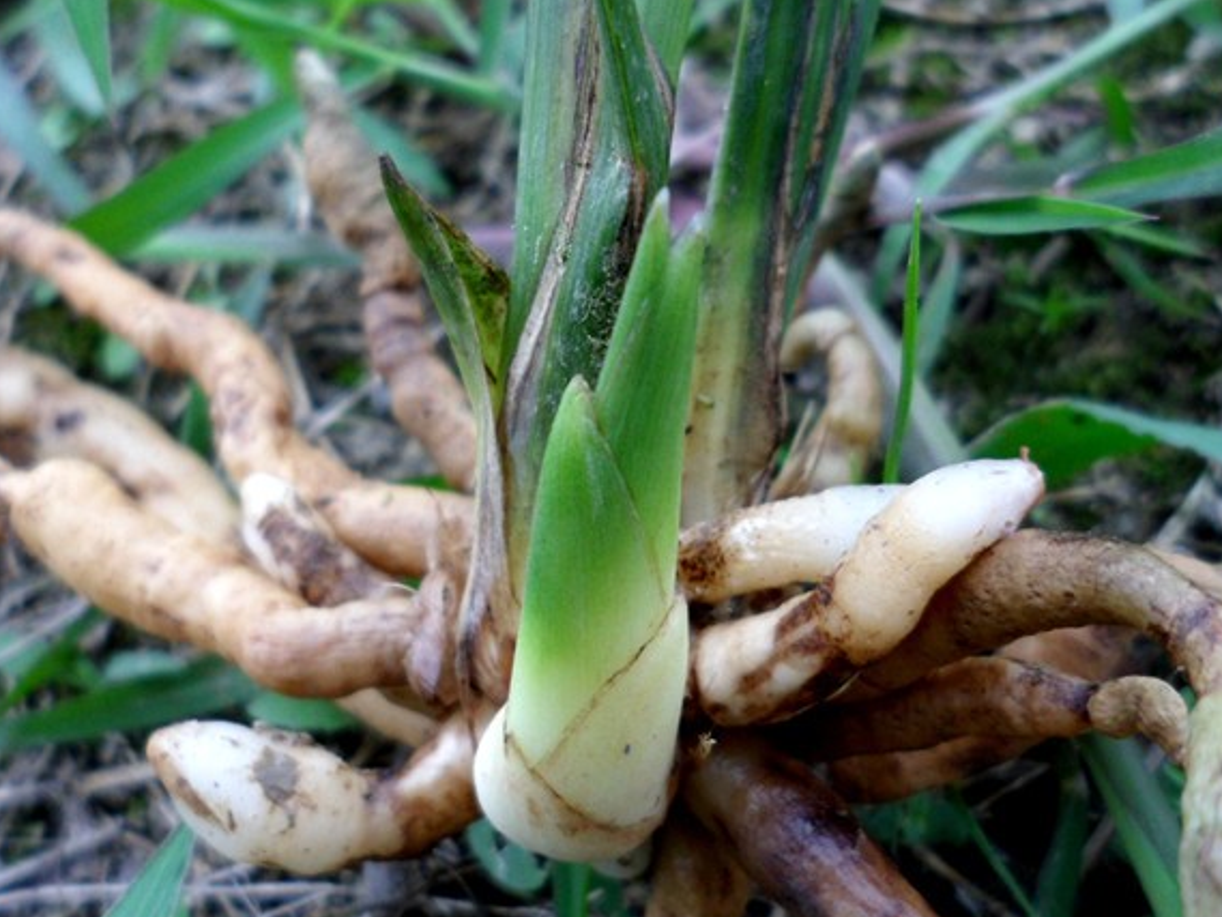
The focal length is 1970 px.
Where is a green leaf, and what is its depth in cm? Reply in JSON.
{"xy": [653, 376], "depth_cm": 10.4}
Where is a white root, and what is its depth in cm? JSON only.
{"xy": [862, 593], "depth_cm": 10.8}
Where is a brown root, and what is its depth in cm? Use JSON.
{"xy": [200, 587], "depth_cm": 12.9}
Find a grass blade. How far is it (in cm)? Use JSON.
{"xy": [106, 709], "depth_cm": 14.4}
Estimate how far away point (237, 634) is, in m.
0.12
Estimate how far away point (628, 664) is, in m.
0.11
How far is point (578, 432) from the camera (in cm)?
10.3
